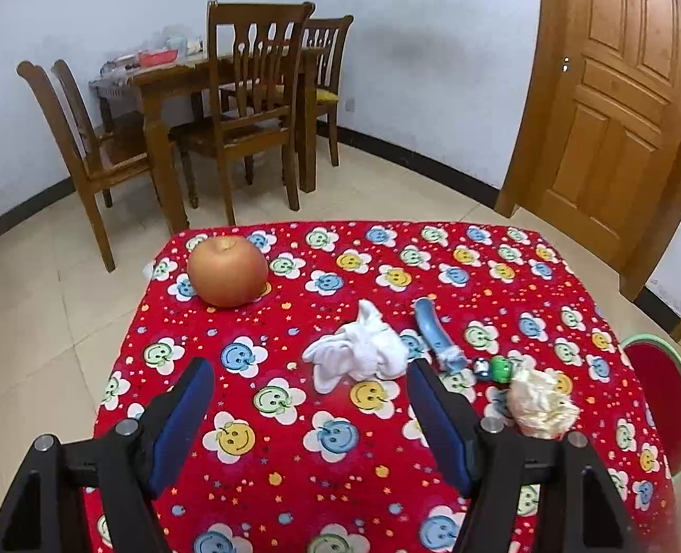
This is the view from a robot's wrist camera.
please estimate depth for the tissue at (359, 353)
About 226 mm.
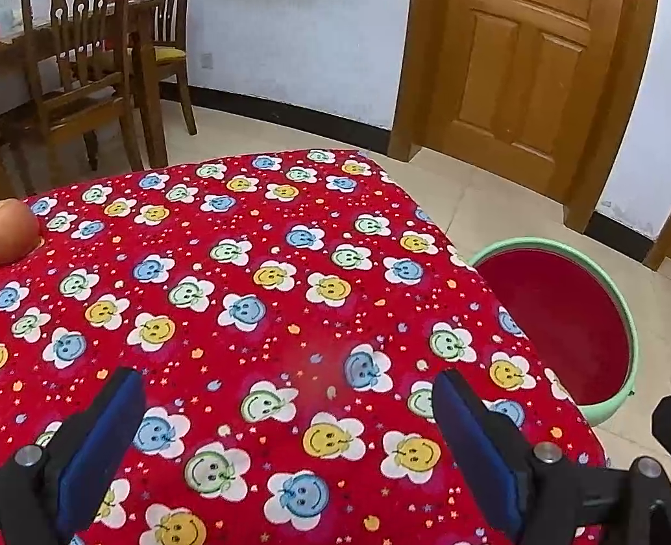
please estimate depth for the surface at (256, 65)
About 1840 mm.
